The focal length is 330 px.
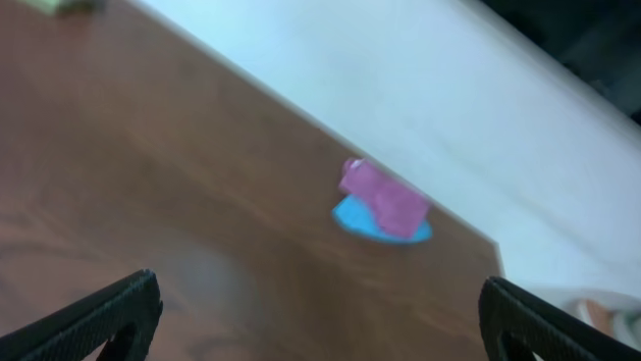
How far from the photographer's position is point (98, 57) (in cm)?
57.9

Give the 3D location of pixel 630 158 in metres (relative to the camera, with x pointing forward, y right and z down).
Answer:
(0.708, 0.662, -0.047)

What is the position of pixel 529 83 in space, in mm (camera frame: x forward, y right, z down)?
(679, 430, -200)

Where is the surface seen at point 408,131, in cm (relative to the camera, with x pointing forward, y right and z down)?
(79.5, 21.0, -11.9)

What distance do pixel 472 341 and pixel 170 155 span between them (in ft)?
2.035

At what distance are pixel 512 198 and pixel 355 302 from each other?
0.542 m

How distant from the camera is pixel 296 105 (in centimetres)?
80.7

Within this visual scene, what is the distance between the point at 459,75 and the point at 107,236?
0.699m

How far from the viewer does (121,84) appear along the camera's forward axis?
22.35 inches

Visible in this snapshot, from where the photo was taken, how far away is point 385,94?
2.498ft

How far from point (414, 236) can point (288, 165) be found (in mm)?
284

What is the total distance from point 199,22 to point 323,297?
2.184 feet

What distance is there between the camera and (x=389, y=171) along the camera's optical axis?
0.848 metres

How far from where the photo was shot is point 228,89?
2.333ft

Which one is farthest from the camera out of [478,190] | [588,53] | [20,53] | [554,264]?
[554,264]

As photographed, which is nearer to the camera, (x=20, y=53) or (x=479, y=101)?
(x=20, y=53)

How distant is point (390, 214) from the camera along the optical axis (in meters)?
0.655

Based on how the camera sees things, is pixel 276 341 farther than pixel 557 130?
No

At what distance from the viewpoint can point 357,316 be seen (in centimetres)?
51.3

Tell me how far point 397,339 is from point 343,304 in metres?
0.105

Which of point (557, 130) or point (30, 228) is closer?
point (30, 228)

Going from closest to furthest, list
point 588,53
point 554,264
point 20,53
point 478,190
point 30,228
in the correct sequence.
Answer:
point 30,228 → point 20,53 → point 588,53 → point 478,190 → point 554,264

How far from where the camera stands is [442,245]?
743 mm
